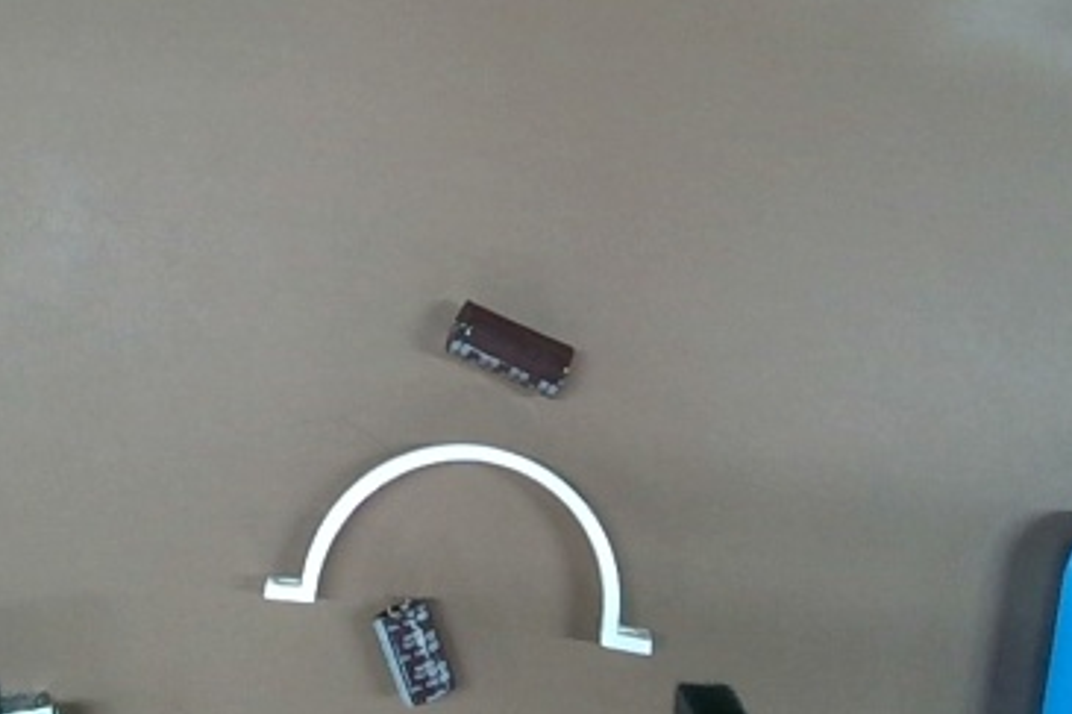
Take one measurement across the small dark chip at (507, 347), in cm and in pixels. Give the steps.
Actual size ≈ 6.3 cm
Opposite edges: (453, 324), (566, 374)
Apparent size = √((566 − 453)² + (374 − 324)²) = 124 px
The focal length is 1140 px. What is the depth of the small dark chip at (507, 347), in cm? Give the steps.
Depth = focal length × actual size ÷ apparent size = 1140 × 6.3 ÷ 124 = 57.9 cm
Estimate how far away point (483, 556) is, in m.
0.60
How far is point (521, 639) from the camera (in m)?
0.60
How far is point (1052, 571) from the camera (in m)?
0.60
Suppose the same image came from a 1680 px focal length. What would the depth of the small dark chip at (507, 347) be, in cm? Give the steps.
Depth = focal length × actual size ÷ apparent size = 1680 × 6.3 ÷ 124 = 85.4 cm
